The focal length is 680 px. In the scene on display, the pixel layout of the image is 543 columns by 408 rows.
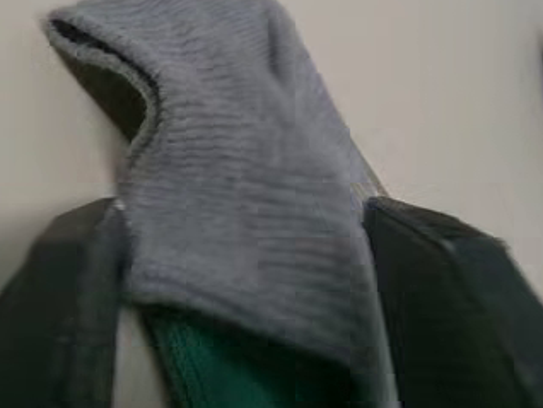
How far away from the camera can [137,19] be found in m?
0.107

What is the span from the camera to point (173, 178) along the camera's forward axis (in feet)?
0.330

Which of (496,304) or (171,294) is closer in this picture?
(496,304)

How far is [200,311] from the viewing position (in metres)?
0.098

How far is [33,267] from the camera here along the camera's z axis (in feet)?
0.233

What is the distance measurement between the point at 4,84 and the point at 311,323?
0.198ft

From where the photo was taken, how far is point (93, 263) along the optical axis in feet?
0.243

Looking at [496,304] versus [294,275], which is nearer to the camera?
[496,304]

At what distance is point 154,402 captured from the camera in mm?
97

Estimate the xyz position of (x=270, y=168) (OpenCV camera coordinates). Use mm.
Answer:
(0, -6, 106)

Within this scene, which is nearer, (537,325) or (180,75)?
(537,325)

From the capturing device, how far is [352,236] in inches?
4.14

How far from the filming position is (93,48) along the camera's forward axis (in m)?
0.105

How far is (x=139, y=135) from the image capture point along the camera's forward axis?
10.1cm

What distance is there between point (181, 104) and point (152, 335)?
0.035m

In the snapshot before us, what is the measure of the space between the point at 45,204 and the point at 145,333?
0.084 ft

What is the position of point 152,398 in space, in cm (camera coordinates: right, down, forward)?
(-1.7, 2.8, 9.7)

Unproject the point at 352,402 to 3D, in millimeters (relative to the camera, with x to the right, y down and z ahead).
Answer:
(12, 29, 105)

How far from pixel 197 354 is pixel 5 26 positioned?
6.1 cm
